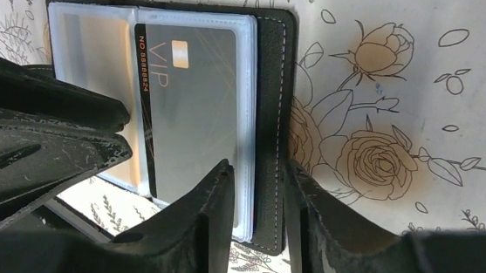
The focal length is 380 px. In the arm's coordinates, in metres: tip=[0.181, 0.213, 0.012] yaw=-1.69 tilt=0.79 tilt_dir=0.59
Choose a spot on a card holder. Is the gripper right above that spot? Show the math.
Card holder: pixel (277, 21)
Spot straight below the gripper: (267, 162)
Offset right in the image ~ 0.003 m
Offset up in the image ~ 0.056 m
Image right, in the arm's axes = (cos(yaw), sin(yaw)) = (cos(-1.69), sin(-1.69)) = (-0.119, -0.993)
Image up, in the arm's axes = (-sin(yaw), cos(yaw)) = (0.993, -0.119)
Move = offset right * image right + offset up * image up = 0.003 * (-0.119, -0.993) + 0.056 * (0.993, -0.119) = (0.055, -0.010) m
Goal = tip + move = (0.181, 0.213) + (0.055, -0.010) = (0.236, 0.203) m
Distance to move = sqrt(0.055**2 + (-0.010)**2) = 0.056 m
Lined up (within 0.02 m)? 0.056 >= 0.02, so no
